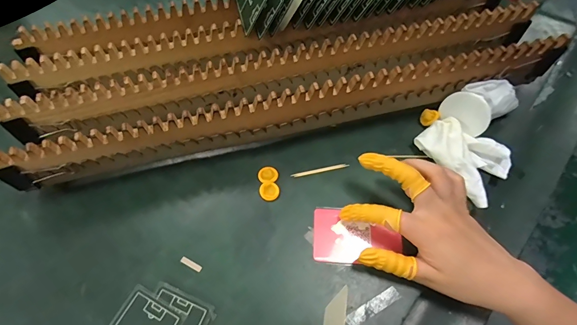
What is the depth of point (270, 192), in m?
0.34
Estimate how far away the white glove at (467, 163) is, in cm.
34.8
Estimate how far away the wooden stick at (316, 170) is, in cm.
36.0
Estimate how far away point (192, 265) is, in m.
0.31
